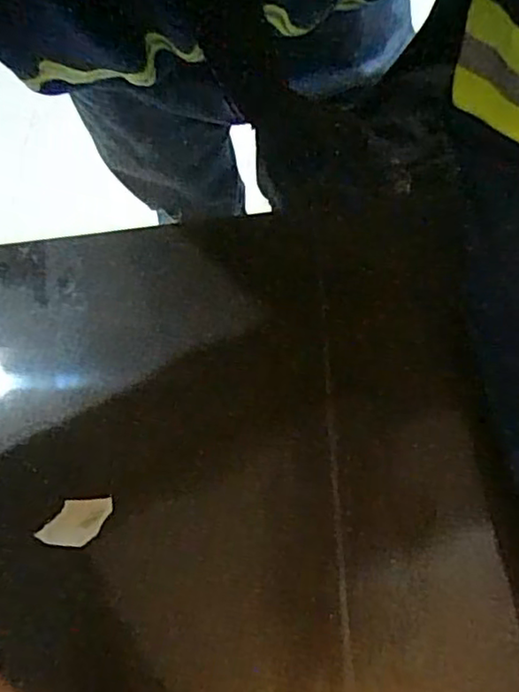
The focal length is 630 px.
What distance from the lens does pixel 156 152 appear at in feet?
2.487

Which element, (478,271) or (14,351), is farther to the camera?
(14,351)

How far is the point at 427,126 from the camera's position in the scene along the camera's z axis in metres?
0.407

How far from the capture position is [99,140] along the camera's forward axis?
0.766 m

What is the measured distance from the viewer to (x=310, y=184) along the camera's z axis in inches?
17.12

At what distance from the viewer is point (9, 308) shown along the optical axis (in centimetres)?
41.7

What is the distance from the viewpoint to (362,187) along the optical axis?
0.425m

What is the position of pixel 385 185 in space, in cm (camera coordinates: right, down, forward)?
(8.3, -10.7, 41.9)

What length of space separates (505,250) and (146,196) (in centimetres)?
62.2

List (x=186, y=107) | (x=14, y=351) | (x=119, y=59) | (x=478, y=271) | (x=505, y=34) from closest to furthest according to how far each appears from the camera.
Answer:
(x=505, y=34) → (x=478, y=271) → (x=119, y=59) → (x=14, y=351) → (x=186, y=107)

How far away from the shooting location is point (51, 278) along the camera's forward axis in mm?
424

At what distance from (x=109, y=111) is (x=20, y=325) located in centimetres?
38.2

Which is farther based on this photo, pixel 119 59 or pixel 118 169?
pixel 118 169

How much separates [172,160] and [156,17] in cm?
41.2

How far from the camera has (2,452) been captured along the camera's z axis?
374mm

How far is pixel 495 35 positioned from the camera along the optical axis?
0.279m

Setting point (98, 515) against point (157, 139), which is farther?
point (157, 139)

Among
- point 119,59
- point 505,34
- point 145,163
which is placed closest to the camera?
point 505,34

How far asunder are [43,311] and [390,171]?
247 mm

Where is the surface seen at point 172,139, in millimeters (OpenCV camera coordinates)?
(-105, -250, 755)

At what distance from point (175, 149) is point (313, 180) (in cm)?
38.3

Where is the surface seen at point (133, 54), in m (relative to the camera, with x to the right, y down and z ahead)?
(-0.074, -0.171, 0.366)

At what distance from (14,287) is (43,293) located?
2.4 cm
